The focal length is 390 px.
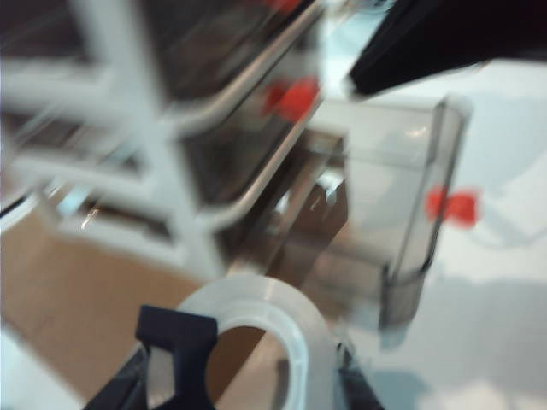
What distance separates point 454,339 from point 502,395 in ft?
0.135

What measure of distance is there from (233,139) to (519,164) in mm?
316

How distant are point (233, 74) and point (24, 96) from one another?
9.6 cm

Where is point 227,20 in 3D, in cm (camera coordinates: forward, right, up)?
(16.9, -2.3, 8.0)

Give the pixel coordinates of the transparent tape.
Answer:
(257, 342)

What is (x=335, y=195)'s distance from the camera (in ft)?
1.049

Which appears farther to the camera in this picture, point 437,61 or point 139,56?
point 437,61

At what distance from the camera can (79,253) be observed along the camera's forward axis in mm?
242

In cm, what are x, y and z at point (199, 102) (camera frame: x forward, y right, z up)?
(16.4, -3.4, 4.4)

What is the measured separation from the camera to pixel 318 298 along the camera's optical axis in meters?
0.303

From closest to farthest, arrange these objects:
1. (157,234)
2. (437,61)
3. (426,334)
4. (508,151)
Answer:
(437,61)
(157,234)
(426,334)
(508,151)

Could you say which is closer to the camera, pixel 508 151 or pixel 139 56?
pixel 139 56

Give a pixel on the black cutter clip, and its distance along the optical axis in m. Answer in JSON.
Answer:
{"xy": [175, 337], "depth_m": 0.093}

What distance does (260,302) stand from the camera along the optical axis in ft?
0.353

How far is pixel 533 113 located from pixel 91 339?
47.6 centimetres

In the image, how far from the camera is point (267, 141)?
20.9cm

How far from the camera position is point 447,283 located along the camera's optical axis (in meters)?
0.298

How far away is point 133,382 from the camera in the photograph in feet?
0.263

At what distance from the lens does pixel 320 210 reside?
1.002 ft
